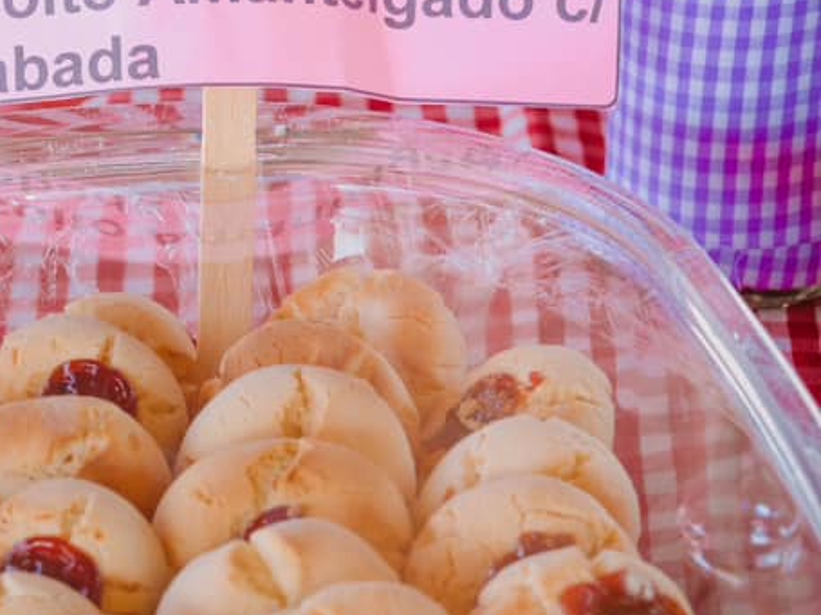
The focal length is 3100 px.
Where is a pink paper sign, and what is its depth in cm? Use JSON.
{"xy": [221, 13], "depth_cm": 56.7}
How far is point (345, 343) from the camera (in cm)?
57.1
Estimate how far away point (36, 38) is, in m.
0.569
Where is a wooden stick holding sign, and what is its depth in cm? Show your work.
Position in the image: (226, 222)
Edges: (208, 377), (233, 89)
Size in pixels = sqrt((233 - 208)^2 + (377 - 89)^2) = 289 px
Physical size ≈ 5.6 cm
Depth = focal length * physical size / size in pixels = 3100 * 5.6 / 289 = 60.1 cm
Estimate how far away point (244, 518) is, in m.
0.536
